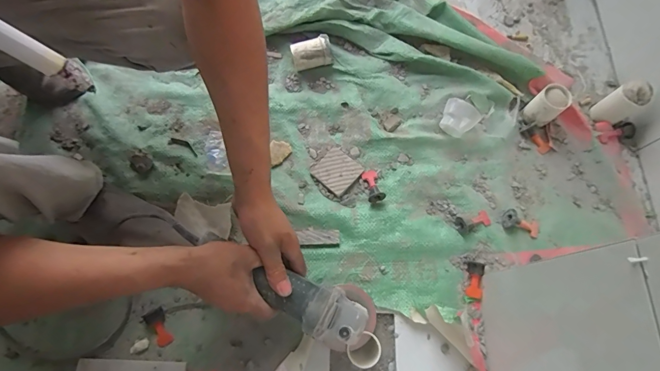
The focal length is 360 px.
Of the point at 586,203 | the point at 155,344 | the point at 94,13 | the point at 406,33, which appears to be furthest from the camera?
the point at 406,33

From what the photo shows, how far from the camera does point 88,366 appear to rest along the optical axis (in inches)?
21.64

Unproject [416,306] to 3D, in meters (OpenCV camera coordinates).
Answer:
(0.135, 0.188, 0.563)

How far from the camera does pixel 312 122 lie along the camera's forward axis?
688 mm

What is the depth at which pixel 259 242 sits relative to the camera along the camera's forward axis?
47.3 centimetres

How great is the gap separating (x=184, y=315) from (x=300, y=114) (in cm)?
39.9

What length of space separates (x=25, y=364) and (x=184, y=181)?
367 millimetres

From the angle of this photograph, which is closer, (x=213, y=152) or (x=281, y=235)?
(x=281, y=235)

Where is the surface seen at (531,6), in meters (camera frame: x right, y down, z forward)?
(0.438, -0.390, 0.790)

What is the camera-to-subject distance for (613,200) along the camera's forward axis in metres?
0.641

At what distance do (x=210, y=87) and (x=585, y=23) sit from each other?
79.6 cm

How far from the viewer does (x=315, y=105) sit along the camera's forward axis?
0.694m

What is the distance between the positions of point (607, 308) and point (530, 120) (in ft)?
1.130

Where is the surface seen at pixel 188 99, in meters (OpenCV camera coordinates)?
(-0.277, -0.170, 0.713)

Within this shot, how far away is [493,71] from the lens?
0.705m

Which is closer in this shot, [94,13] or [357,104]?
[94,13]

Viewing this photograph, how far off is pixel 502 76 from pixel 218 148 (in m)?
0.556

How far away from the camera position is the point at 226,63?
403 mm

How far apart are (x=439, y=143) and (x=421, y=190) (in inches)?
3.86

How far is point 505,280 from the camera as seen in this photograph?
565 mm

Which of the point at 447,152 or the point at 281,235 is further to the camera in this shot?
the point at 447,152

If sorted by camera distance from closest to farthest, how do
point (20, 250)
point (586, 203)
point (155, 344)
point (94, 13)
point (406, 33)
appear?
point (20, 250), point (94, 13), point (155, 344), point (586, 203), point (406, 33)

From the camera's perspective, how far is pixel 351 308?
510 mm
